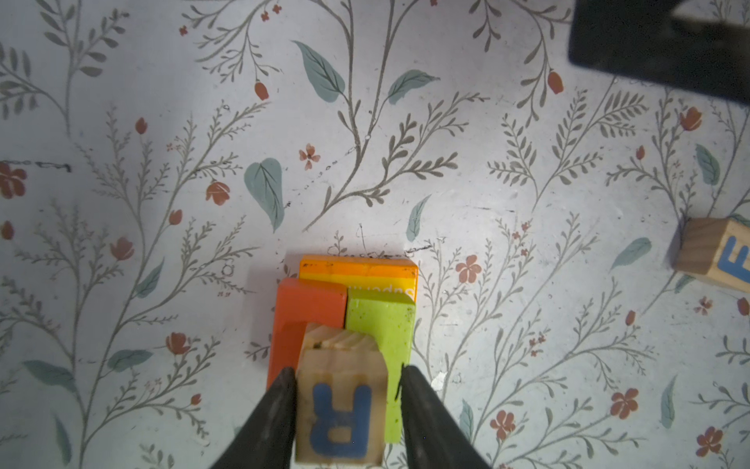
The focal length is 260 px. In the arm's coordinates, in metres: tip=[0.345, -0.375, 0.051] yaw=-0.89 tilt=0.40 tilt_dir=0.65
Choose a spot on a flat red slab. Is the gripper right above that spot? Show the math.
Flat red slab: pixel (308, 312)
Going straight down, the gripper lands at: (350, 384)
Gap right in the picture ~ -0.018 m
Gap up in the picture ~ 0.018 m
Picture right, in the arm's axes = (cos(yaw), sin(yaw)) = (cos(-0.89), sin(-0.89)) = (0.629, -0.777)
Picture up, in the arm's axes = (-sin(yaw), cos(yaw)) = (0.777, 0.629)
Move = gap right * picture right + gap up * picture up = -0.018 * (0.629, -0.777) + 0.018 * (0.777, 0.629) = (0.003, 0.025) m
New position = tip + move = (0.345, -0.375) + (0.003, 0.025) = (0.348, -0.350) m
Distance to move = sqrt(0.003**2 + 0.025**2) = 0.025 m
Lined up (within 0.02 m)? 0.025 >= 0.02, so no
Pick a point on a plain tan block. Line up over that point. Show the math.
Plain tan block: pixel (341, 339)
Going straight down, the gripper lands at: (350, 384)
Gap right in the picture ~ -0.003 m
Gap up in the picture ~ 0.012 m
Picture right, in the arm's axes = (cos(yaw), sin(yaw)) = (cos(-0.89), sin(-0.89)) = (0.629, -0.777)
Picture up, in the arm's axes = (-sin(yaw), cos(yaw)) = (0.777, 0.629)
Move = gap right * picture right + gap up * picture up = -0.003 * (0.629, -0.777) + 0.012 * (0.777, 0.629) = (0.007, 0.010) m
New position = tip + move = (0.345, -0.375) + (0.007, 0.010) = (0.352, -0.365) m
Distance to move = sqrt(0.007**2 + 0.010**2) = 0.012 m
Lined up to begin with (within 0.02 m)? 0.012 < 0.02, so yes
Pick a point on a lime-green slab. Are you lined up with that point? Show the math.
Lime-green slab: pixel (381, 324)
Going straight down, the gripper lands at: (350, 384)
Gap right in the picture ~ 0.014 m
Gap up in the picture ~ 0.012 m
Picture right, in the arm's axes = (cos(yaw), sin(yaw)) = (cos(-0.89), sin(-0.89)) = (0.629, -0.777)
Picture up, in the arm's axes = (-sin(yaw), cos(yaw)) = (0.777, 0.629)
Move = gap right * picture right + gap up * picture up = 0.014 * (0.629, -0.777) + 0.012 * (0.777, 0.629) = (0.018, -0.003) m
New position = tip + move = (0.345, -0.375) + (0.018, -0.003) = (0.363, -0.378) m
Distance to move = sqrt(0.018**2 + (-0.003)**2) = 0.018 m
Lined up (within 0.02 m)? 0.018 < 0.02, so yes
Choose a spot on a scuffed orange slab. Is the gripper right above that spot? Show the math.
Scuffed orange slab: pixel (357, 268)
Going straight down, the gripper lands at: (350, 384)
Gap right in the picture ~ 0.004 m
Gap up in the picture ~ 0.032 m
Picture right, in the arm's axes = (cos(yaw), sin(yaw)) = (cos(-0.89), sin(-0.89)) = (0.629, -0.777)
Picture up, in the arm's axes = (-sin(yaw), cos(yaw)) = (0.777, 0.629)
Move = gap right * picture right + gap up * picture up = 0.004 * (0.629, -0.777) + 0.032 * (0.777, 0.629) = (0.027, 0.017) m
New position = tip + move = (0.345, -0.375) + (0.027, 0.017) = (0.372, -0.358) m
Distance to move = sqrt(0.027**2 + 0.017**2) = 0.032 m
Lined up (within 0.02 m)? 0.032 >= 0.02, so no
